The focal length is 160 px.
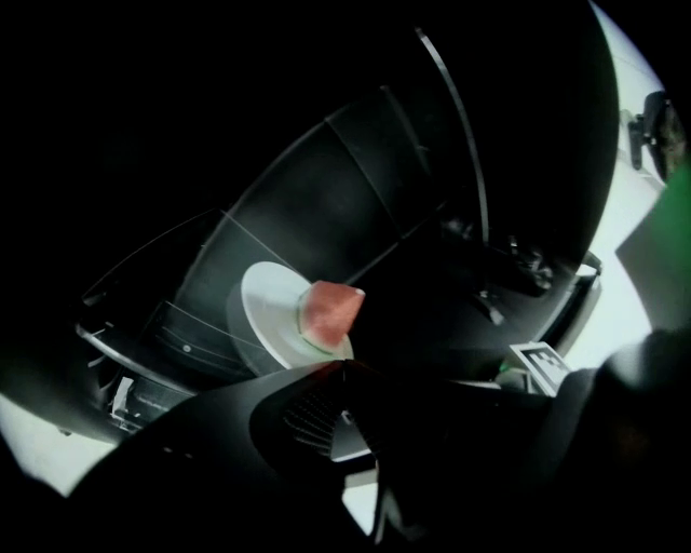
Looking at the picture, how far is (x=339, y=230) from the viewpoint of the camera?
1.036 ft

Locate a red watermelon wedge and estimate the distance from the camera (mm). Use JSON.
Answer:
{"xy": [328, 314], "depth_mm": 156}

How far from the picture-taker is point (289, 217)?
10.77 inches

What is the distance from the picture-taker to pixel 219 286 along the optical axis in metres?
0.290

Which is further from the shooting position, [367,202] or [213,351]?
[213,351]

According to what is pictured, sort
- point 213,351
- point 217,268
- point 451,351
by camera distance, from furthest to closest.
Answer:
point 213,351, point 217,268, point 451,351

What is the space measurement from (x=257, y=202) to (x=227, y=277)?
0.529ft

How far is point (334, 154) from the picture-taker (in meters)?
0.237

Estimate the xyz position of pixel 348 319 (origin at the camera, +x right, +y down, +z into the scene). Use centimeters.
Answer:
(0.2, 4.4, 17.0)

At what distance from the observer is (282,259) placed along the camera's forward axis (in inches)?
12.16

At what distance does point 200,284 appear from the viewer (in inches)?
10.70

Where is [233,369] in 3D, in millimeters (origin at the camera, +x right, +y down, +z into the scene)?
(-366, 301, 428)

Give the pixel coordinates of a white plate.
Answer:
(269, 314)

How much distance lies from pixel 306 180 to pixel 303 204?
4.1 centimetres

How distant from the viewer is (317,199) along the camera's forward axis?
271mm

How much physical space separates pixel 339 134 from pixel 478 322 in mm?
370

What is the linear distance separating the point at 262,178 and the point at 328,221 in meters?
0.138

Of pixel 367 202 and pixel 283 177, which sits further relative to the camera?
pixel 367 202

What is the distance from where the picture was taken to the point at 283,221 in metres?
0.273
